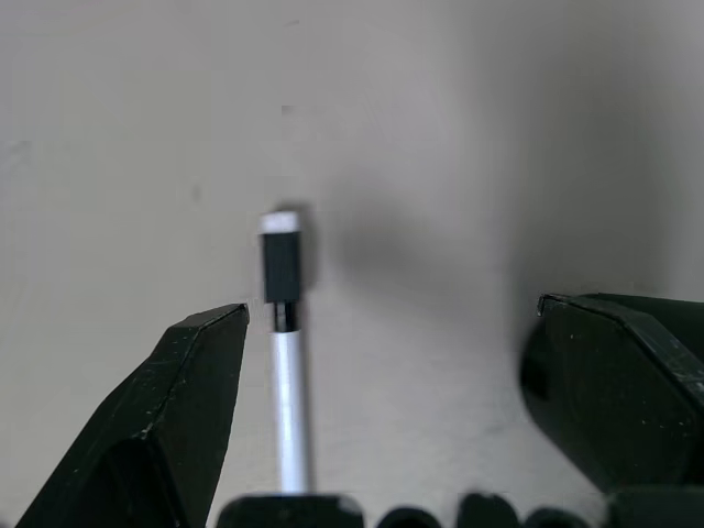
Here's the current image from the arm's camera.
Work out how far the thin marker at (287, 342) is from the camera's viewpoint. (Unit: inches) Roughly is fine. 6 in.
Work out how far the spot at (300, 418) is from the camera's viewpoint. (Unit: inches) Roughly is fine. 6 in.
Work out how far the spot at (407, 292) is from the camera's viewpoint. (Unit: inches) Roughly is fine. 6 in.
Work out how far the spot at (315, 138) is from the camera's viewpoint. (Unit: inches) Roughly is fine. 6 in.
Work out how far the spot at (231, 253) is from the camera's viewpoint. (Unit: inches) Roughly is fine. 6 in.
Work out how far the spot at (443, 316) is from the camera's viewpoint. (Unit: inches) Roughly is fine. 6 in.
